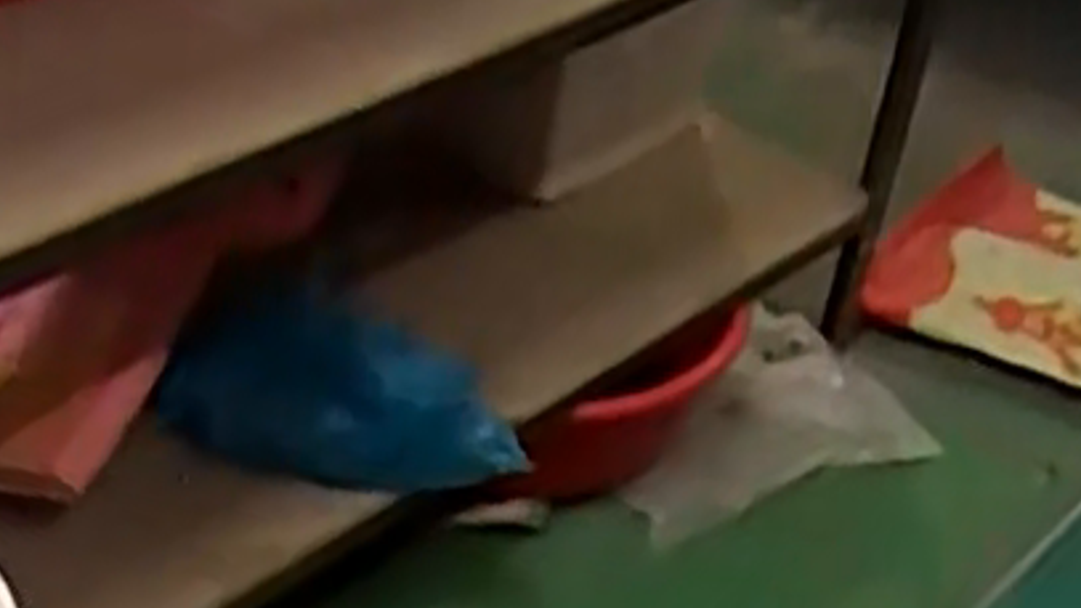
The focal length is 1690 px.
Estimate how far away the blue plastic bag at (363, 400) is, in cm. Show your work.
Edges: (202, 310), (525, 471)
True size ≈ 30.2 cm
Size in pixels = sqrt((525 - 202)^2 + (471 - 310)^2) = 361 px
Depth = focal length * true size / size in pixels = 1690 * 30.2 / 361 = 141.4 cm
